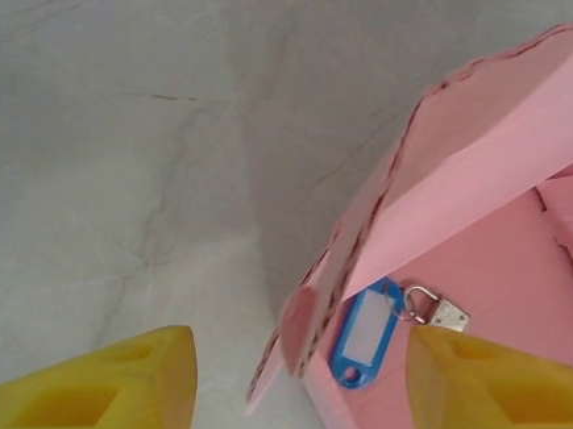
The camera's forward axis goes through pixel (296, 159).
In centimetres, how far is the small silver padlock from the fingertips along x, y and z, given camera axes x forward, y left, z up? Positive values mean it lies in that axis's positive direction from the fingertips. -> (13.8, -6.5, -3.4)
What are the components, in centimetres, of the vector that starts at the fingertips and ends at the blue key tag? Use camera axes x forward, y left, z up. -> (13.2, -3.4, -3.0)
